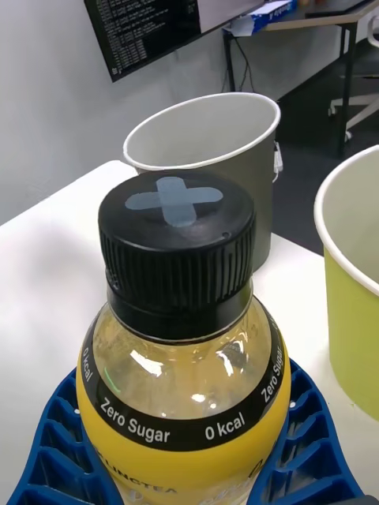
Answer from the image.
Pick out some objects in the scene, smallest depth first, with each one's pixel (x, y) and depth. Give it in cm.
1. green paper cup: [347, 208]; 28.3 cm
2. gray paper cup: [230, 136]; 49.4 cm
3. desk: [52, 276]; 63.1 cm
4. desk: [348, 22]; 140.1 cm
5. black monitor: [131, 35]; 140.6 cm
6. blue box: [245, 25]; 169.7 cm

